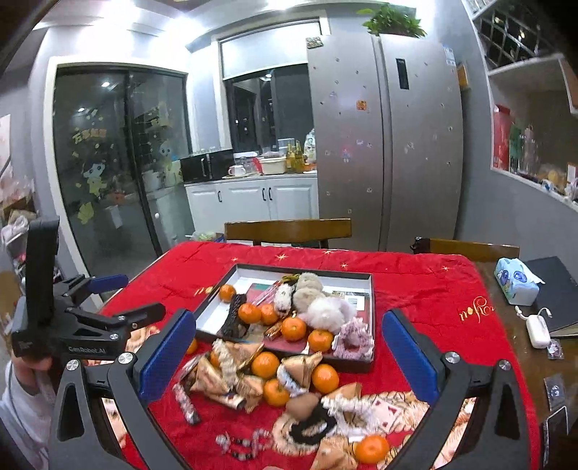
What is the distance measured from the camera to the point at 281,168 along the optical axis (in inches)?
69.33

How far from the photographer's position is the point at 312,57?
0.911 meters

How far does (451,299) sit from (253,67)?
2.370 m

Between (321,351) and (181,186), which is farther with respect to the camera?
(181,186)

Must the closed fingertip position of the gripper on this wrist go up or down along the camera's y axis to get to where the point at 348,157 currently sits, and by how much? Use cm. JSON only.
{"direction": "up", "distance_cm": 52.6}

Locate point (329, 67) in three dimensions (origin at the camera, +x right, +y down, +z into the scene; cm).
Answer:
(22.7, -97.5, 91.8)

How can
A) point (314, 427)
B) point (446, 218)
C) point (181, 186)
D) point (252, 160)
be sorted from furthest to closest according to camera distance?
1. point (181, 186)
2. point (252, 160)
3. point (446, 218)
4. point (314, 427)

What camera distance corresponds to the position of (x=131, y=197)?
1.509m

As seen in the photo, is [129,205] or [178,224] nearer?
[129,205]

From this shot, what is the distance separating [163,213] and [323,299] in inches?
81.59

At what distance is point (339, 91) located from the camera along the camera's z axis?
0.975 meters

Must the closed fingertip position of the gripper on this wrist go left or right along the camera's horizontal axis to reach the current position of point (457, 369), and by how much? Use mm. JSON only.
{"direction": "right", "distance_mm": 60}

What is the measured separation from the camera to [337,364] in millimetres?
274

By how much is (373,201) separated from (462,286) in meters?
0.894

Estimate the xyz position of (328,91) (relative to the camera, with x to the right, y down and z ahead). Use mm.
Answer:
(222, -840, 991)

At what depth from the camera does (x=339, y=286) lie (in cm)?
45.6

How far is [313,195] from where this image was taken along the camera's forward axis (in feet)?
5.623

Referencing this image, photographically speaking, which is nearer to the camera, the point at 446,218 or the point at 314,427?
the point at 314,427

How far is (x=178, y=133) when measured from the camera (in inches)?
76.07

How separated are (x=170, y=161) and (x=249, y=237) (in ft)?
5.449

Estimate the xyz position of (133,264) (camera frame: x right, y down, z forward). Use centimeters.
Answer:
(-136.2, 16.4, 160.8)

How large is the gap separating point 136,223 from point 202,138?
115.7cm

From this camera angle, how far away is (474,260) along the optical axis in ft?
1.825

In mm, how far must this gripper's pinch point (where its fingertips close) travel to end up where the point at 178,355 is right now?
69

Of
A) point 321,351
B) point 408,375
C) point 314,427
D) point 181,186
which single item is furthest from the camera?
point 181,186

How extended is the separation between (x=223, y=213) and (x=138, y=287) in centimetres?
155.5

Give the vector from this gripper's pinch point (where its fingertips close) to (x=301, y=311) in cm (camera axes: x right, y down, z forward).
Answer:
(2.2, 7.5, 24.0)
